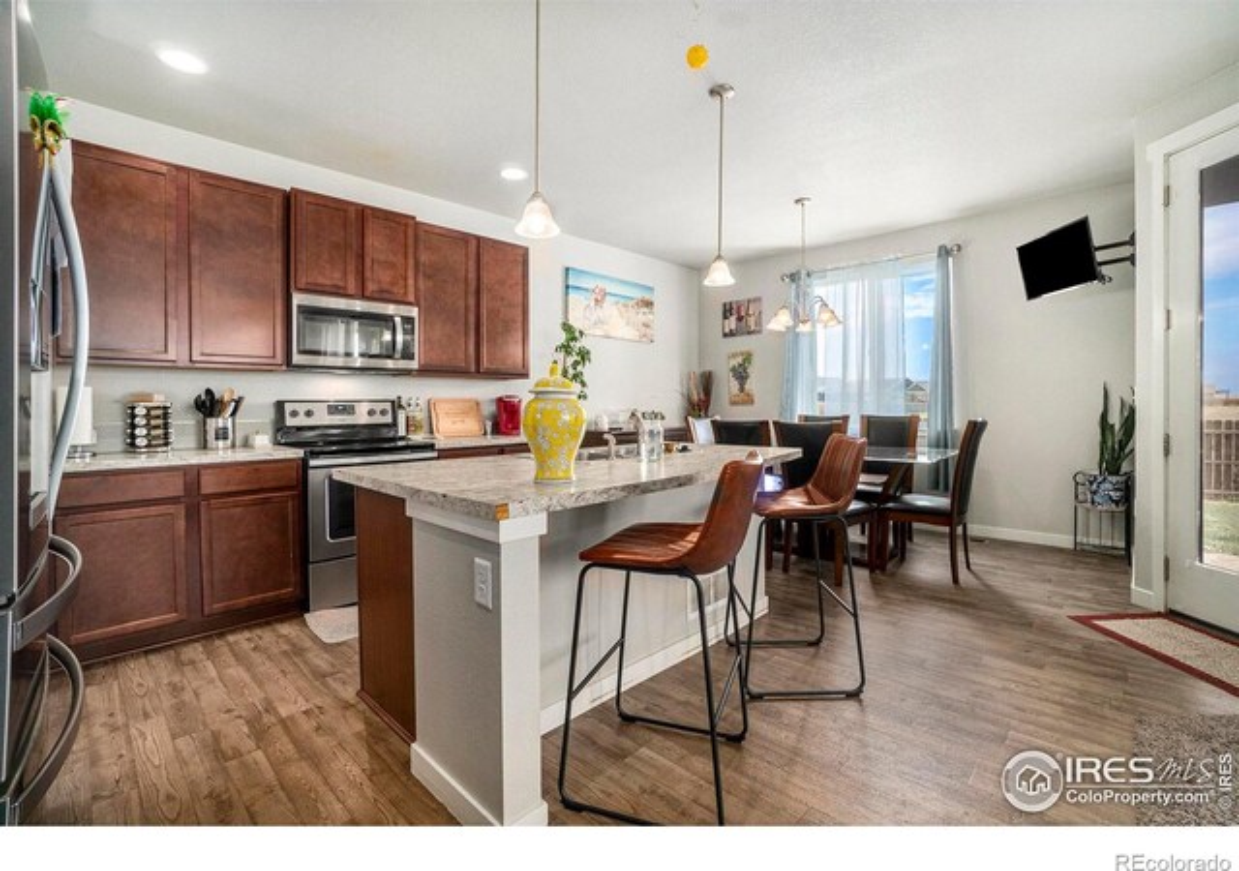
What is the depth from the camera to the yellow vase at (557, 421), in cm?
158.1
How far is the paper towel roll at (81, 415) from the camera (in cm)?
263.1
